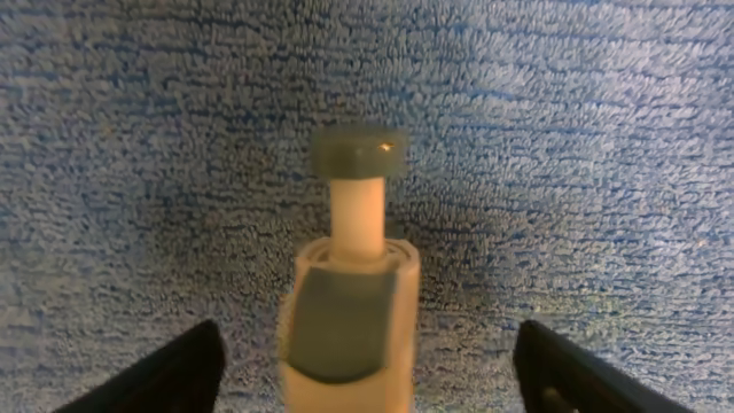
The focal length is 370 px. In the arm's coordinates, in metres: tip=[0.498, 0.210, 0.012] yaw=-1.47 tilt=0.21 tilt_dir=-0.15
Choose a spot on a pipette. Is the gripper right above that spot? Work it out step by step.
Pipette: at (349, 333)
Spot straight below the gripper: (360, 345)
Error right in the picture ~ -0.002 m
Error up in the picture ~ 0.012 m
Picture right, in the arm's axes = (cos(yaw), sin(yaw)) = (cos(-1.47), sin(-1.47)) = (0.101, -0.995)
Picture up, in the arm's axes = (-sin(yaw), cos(yaw)) = (0.995, 0.101)
Move = error right * picture right + error up * picture up = -0.002 * (0.101, -0.995) + 0.012 * (0.995, 0.101) = (0.012, 0.003) m
Target = tip + move = (0.498, 0.210) + (0.012, 0.003) = (0.510, 0.213) m
Distance to move = sqrt(0.012**2 + 0.003**2) = 0.012 m
Lined up (within 0.02 m)? 0.012 < 0.02, so yes
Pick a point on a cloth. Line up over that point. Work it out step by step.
Cloth: at (574, 137)
Spot straight below the gripper: (360, 345)
Error right in the picture ~ 0.055 m
Error up in the picture ~ 0.053 m
Picture right, in the arm's axes = (cos(yaw), sin(yaw)) = (cos(-1.47), sin(-1.47)) = (0.101, -0.995)
Picture up, in the arm's axes = (-sin(yaw), cos(yaw)) = (0.995, 0.101)
Move = error right * picture right + error up * picture up = 0.055 * (0.101, -0.995) + 0.053 * (0.995, 0.101) = (0.058, -0.049) m
Target = tip + move = (0.498, 0.210) + (0.058, -0.049) = (0.556, 0.161) m
Distance to move = sqrt(0.058**2 + (-0.049)**2) = 0.076 m
Lined up to begin with (within 0.02 m)? 0.076 >= 0.02, so no
